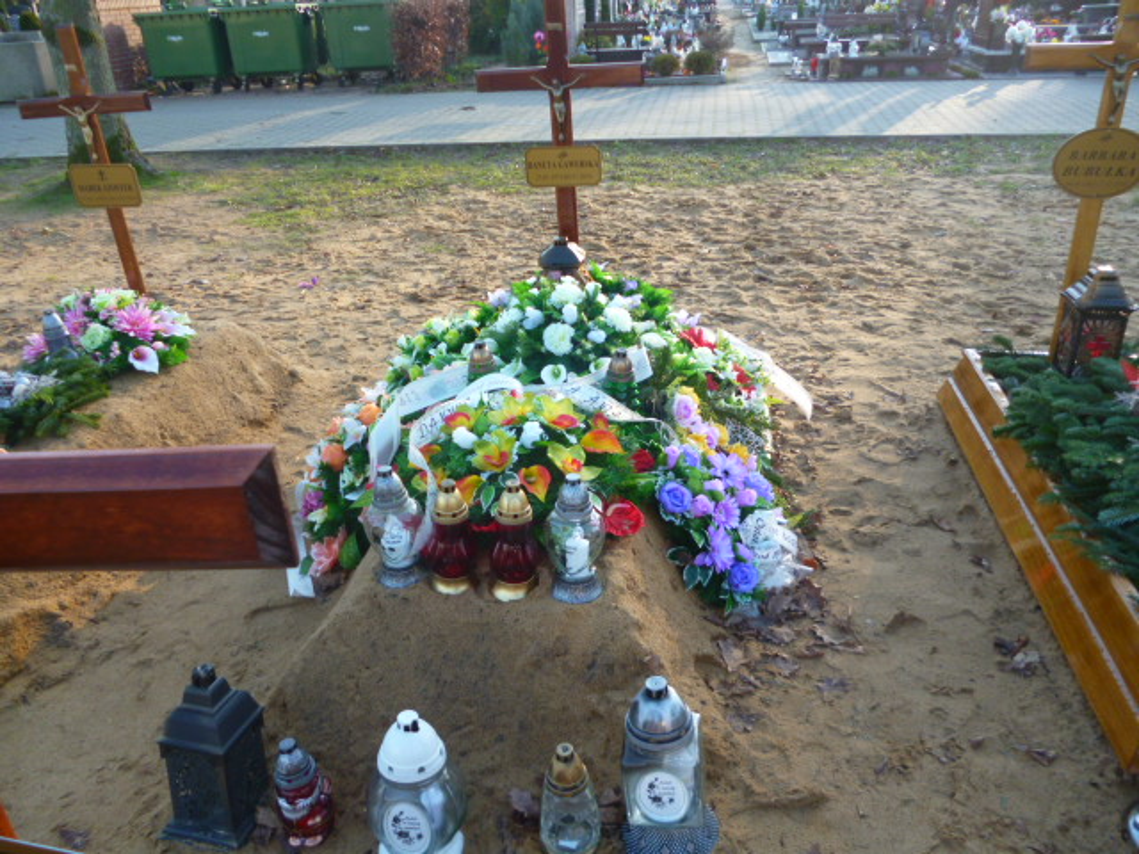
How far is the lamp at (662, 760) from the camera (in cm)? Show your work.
Edge pixels: (656, 674), (663, 827)
True span ≈ 24.5 cm
Span in pixels = sqrt((663 - 656)^2 + (827 - 674)^2) = 153 px
Focal length ≈ 920 px
Depth = focal length * true span / span in pixels = 920 * 24.5 / 153 = 147.3 cm
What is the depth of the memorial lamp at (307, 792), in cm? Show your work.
Edge pixels: (293, 737), (309, 848)
True span ≈ 18.0 cm
Span in pixels = sqrt((309 - 293)^2 + (848 - 737)^2) = 112 px
Depth = focal length * true span / span in pixels = 920 * 18.0 / 112 = 147.9 cm
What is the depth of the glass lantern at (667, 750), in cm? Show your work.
Edge pixels: (659, 675), (663, 826)
True span ≈ 24.2 cm
Span in pixels = sqrt((663 - 659)^2 + (826 - 675)^2) = 151 px
Depth = focal length * true span / span in pixels = 920 * 24.2 / 151 = 147.4 cm
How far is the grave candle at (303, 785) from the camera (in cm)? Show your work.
Edge pixels: (292, 737), (308, 848)
True span ≈ 18.1 cm
Span in pixels = sqrt((308 - 292)^2 + (848 - 737)^2) = 112 px
Depth = focal length * true span / span in pixels = 920 * 18.1 / 112 = 148.7 cm
